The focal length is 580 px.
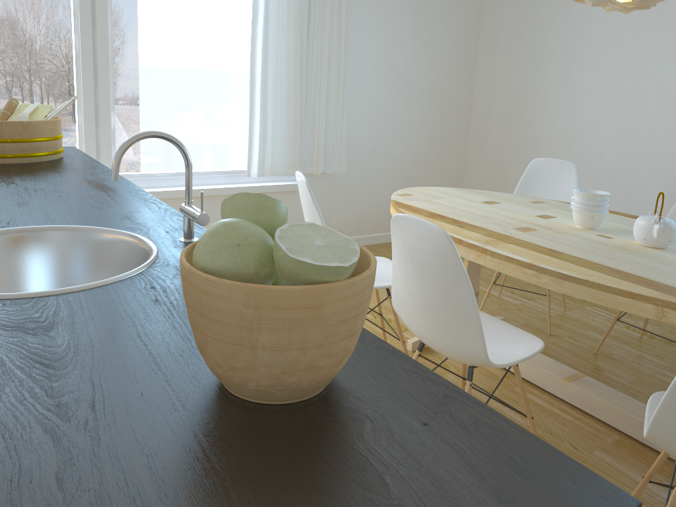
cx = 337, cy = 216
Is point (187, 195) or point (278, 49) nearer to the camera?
point (187, 195)

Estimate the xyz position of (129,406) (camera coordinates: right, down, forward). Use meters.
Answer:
(-0.21, 0.19, 0.57)

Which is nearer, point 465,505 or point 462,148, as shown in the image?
point 465,505

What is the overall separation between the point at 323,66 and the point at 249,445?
12.3ft

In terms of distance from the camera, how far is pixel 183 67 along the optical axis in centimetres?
370

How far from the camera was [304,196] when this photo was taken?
2.35m

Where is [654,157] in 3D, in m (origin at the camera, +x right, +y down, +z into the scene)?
(2.06, -0.39, 3.80)

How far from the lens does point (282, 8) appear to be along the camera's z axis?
379cm

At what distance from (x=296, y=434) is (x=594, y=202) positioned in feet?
7.15

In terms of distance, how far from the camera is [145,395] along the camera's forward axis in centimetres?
59

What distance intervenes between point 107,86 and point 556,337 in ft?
9.57

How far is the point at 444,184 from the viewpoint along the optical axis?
5084 mm

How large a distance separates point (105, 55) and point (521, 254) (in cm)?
264

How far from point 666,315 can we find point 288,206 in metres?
2.91

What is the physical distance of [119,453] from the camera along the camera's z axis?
50 cm

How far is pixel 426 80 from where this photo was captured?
186 inches

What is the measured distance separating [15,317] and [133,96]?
3055 millimetres

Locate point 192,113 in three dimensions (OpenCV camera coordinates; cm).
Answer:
(-95, -67, 380)

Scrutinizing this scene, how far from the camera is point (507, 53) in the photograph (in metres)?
4.71

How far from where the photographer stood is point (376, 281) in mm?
2493

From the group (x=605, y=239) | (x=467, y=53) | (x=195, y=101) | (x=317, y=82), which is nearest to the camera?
(x=605, y=239)

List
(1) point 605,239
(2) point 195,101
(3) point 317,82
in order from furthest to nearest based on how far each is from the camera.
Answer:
(3) point 317,82
(2) point 195,101
(1) point 605,239

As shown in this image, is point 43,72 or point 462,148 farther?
point 462,148
